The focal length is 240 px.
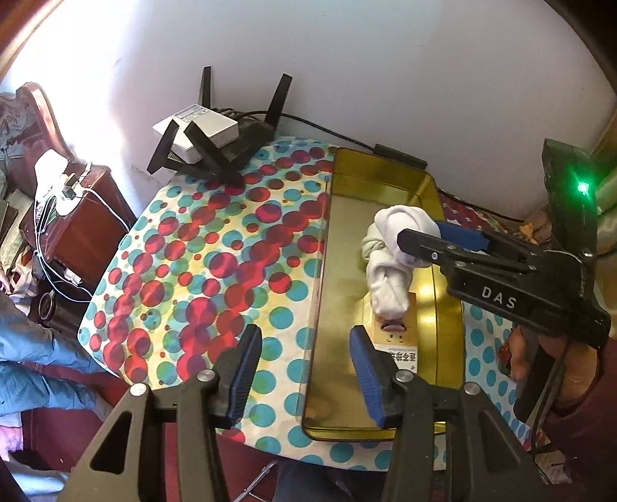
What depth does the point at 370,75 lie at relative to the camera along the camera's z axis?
0.260m

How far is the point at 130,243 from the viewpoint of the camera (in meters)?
0.248

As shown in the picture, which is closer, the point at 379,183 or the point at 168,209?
the point at 168,209

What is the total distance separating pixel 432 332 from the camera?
9.44 inches

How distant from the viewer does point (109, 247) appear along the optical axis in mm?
693

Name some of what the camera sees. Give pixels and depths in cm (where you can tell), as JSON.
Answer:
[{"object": "white box", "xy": [203, 125]}, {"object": "gold metal tin", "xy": [332, 270], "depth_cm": 26.3}]

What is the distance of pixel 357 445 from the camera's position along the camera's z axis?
7.15 inches

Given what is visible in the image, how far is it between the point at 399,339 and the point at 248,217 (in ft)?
0.733

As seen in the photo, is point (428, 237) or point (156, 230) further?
point (156, 230)

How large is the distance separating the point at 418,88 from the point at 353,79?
0.100 meters

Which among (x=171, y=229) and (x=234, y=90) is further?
(x=234, y=90)

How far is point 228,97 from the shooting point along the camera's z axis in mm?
339

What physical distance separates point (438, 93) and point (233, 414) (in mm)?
424

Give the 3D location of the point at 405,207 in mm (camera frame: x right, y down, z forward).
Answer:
(83, -48, 178)

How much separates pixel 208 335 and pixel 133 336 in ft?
0.300

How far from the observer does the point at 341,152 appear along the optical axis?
0.964 feet

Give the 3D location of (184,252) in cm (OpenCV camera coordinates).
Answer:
(-14.2, -1.7, 25.4)

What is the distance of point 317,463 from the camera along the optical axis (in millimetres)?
170
